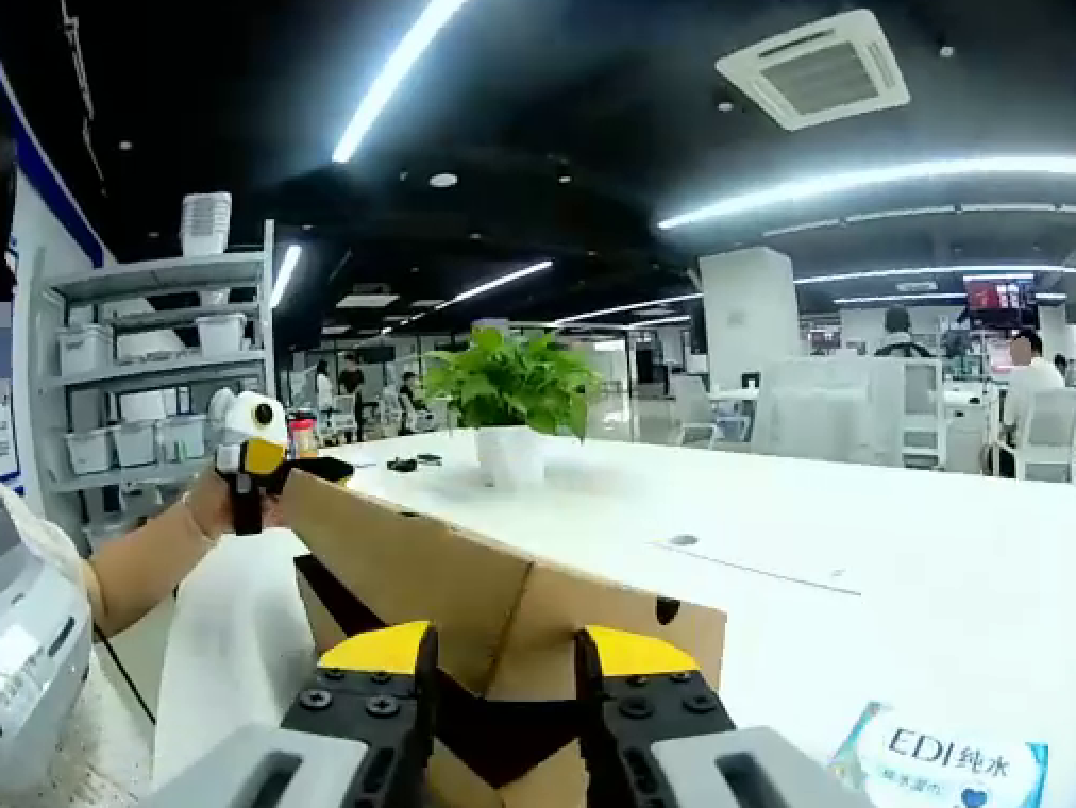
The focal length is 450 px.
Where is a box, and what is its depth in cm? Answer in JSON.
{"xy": [507, 611], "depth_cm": 10.9}
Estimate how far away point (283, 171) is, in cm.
260.5
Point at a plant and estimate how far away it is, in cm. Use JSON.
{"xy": [511, 381], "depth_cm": 85.1}
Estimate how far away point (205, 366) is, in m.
2.203
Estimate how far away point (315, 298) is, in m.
5.130
